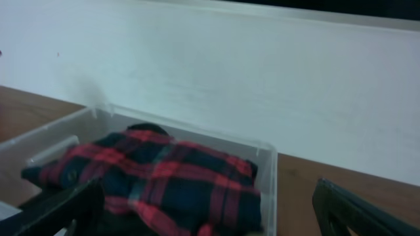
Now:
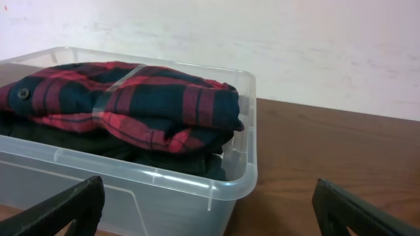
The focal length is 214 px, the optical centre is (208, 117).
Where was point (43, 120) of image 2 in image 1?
hidden
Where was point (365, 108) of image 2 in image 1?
[391, 174]
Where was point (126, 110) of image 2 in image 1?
[159, 205]
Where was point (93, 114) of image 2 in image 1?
[128, 201]
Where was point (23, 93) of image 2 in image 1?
[72, 174]
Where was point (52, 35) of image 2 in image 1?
[92, 78]
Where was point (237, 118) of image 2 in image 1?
[259, 224]
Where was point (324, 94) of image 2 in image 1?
[347, 156]
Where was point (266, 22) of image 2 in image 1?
[290, 85]
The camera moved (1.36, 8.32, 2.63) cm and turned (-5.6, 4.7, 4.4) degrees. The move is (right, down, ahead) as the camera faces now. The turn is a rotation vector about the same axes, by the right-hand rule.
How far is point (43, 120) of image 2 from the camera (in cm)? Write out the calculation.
Match in image 1: hidden, so can't triangulate
Depth: about 23.2 cm
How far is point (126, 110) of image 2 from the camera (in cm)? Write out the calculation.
Match in image 1: (159, 205)
Lens distortion: small
With the camera's turn undone = (159, 205) rotated by (5.6, -4.7, -4.4) degrees = (148, 187)
Parallax in y = 187 - 110 = 77 px
Pixels from centre = 187 - 117 = 70 px
Depth = (focal length * move down - pixels from centre * move ahead) / parallax = (214 * 8.32 - 70 * 2.63) / 77 = (1780.48 - 184.1) / 77 = 1596.38 / 77 = 20.7 cm
